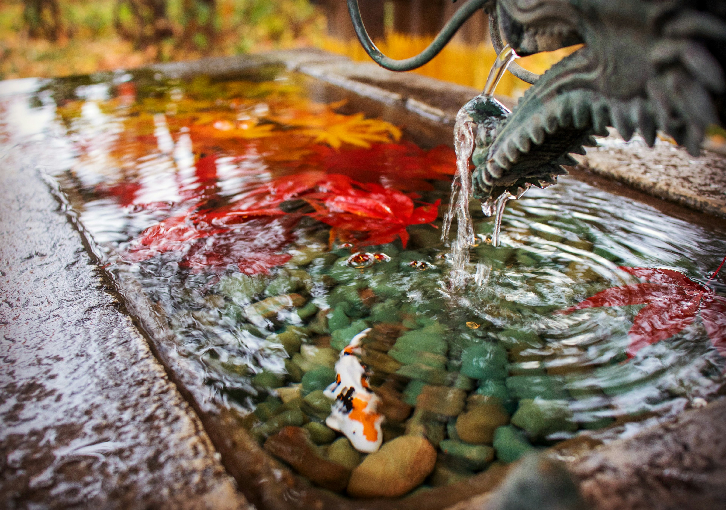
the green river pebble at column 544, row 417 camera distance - 14.2 inches
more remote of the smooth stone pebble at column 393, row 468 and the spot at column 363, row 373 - the spot at column 363, row 373
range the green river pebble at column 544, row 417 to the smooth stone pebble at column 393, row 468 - 4.1 inches
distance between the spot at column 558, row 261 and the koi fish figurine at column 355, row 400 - 9.9 inches
